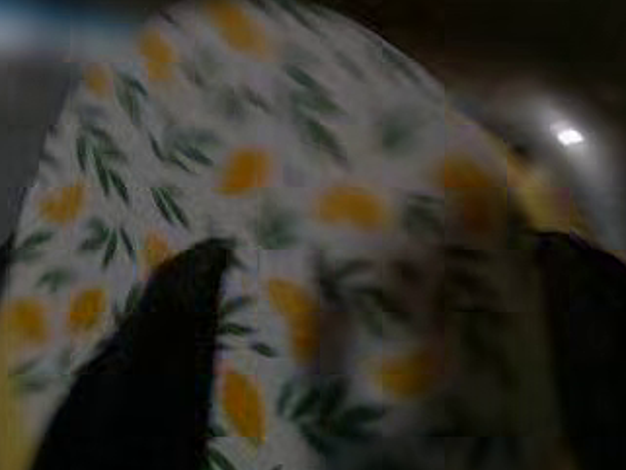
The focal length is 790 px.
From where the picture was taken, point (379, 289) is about 12.8 centimetres away.
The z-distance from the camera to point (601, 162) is 31.8 centimetres.
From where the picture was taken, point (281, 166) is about 14.2 centimetres away.
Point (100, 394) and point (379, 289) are 5.6 centimetres apart.
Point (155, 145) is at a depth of 15.9 centimetres.
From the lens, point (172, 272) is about 10.5 centimetres away.
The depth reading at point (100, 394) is 8.3 centimetres.
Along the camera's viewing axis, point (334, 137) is 14.0 centimetres out.
